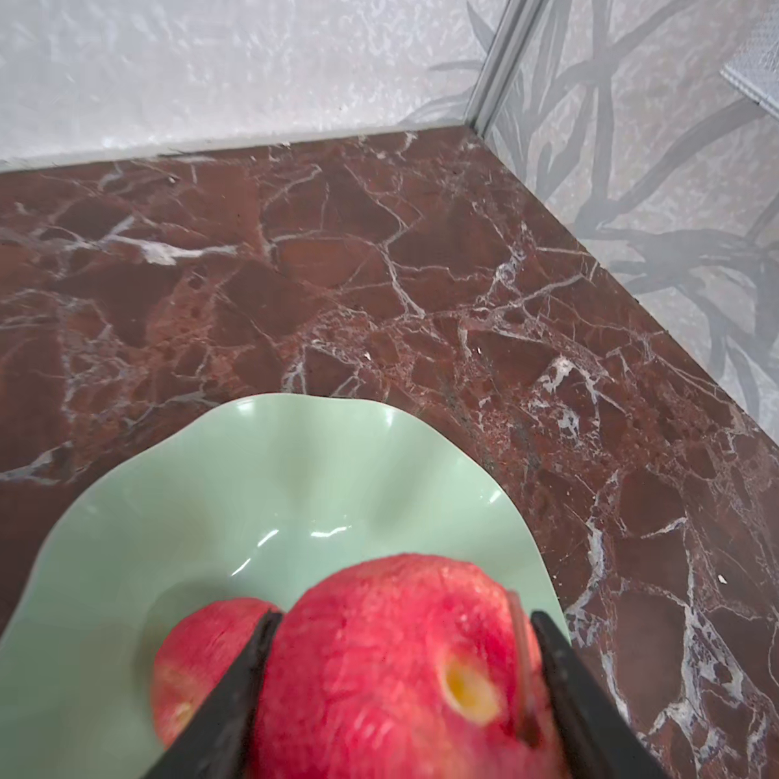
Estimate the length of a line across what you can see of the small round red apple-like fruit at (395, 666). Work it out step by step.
Real span ≈ 4.8 cm
Opposite edges: (266, 666), (541, 666)
Span in pixels = 541 - 266 = 275 px
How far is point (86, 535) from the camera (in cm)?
17.0
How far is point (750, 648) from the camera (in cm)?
31.5
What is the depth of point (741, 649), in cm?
31.2
